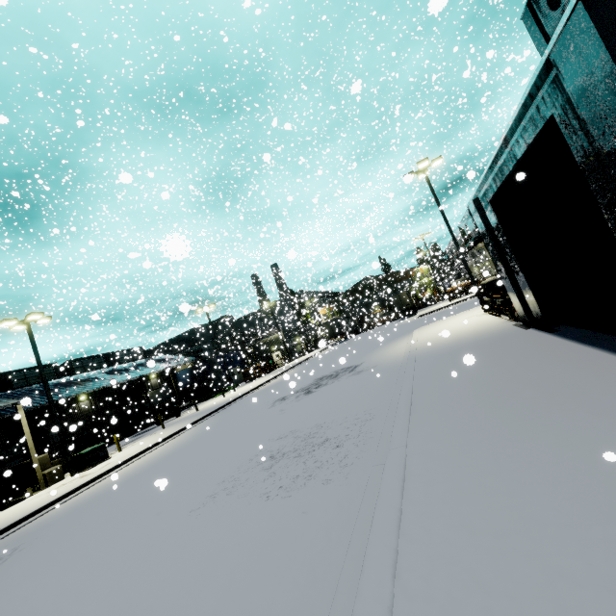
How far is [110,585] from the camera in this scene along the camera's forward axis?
5.25 m

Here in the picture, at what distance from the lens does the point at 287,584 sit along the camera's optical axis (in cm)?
372

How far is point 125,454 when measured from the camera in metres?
18.3

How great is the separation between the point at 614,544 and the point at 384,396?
25.6 feet

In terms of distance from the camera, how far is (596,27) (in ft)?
11.4

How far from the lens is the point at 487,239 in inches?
440

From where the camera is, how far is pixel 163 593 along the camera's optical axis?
4488 millimetres

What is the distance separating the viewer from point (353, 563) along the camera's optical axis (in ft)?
11.6

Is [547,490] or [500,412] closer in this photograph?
[547,490]

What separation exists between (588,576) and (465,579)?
2.89 feet

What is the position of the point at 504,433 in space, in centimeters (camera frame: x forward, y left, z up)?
(462, -295, -188)

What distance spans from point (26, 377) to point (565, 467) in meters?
44.7

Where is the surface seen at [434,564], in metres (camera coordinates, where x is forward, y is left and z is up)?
(2.89, -1.19, -2.41)

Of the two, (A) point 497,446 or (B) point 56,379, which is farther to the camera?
(B) point 56,379

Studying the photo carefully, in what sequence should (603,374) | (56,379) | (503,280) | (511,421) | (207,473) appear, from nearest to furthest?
(511,421) → (603,374) → (207,473) → (503,280) → (56,379)

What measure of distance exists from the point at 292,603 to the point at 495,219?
11165mm

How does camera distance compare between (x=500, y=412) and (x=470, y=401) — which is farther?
(x=470, y=401)

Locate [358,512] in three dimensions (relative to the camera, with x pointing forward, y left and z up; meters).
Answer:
(4.44, -0.73, -2.95)

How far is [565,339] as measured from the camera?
25.8 ft

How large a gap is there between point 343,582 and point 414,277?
2450 inches

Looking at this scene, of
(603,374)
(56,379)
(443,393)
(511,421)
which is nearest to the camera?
(511,421)

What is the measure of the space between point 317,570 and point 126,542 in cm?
542

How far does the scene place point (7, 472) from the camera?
7.40 metres
